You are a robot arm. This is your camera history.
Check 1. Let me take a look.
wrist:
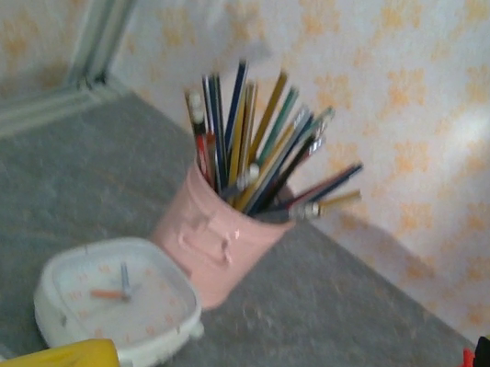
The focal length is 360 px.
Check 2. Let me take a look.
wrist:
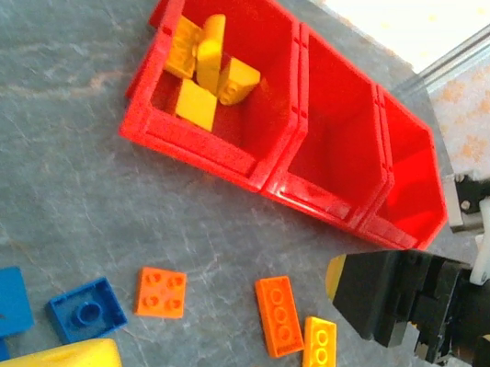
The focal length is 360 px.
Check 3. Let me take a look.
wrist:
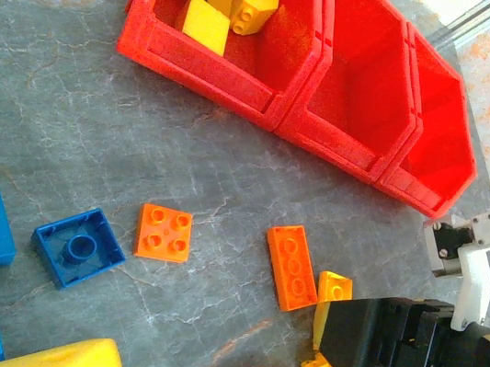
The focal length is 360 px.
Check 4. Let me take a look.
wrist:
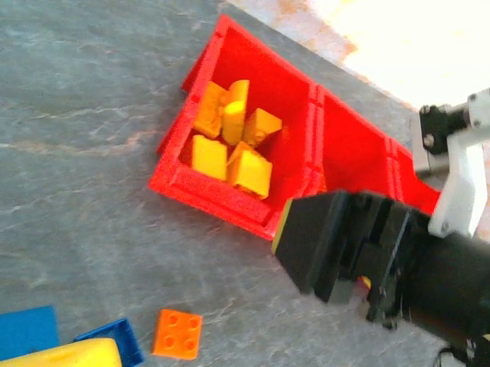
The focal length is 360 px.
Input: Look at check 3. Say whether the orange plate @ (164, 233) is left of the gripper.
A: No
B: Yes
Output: B
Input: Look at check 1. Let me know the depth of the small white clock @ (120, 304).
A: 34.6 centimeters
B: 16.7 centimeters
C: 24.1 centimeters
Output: C
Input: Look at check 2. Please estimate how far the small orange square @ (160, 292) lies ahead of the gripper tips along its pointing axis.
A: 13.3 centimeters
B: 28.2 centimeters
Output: A
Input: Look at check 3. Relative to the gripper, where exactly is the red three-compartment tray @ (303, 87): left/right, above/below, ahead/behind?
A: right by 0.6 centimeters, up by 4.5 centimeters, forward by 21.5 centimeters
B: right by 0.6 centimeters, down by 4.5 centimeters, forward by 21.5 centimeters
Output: A
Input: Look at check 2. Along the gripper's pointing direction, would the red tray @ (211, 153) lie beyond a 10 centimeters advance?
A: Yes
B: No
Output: A
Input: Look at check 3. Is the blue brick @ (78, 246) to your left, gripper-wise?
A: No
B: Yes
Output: B
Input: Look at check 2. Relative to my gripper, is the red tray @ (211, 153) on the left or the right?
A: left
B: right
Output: A
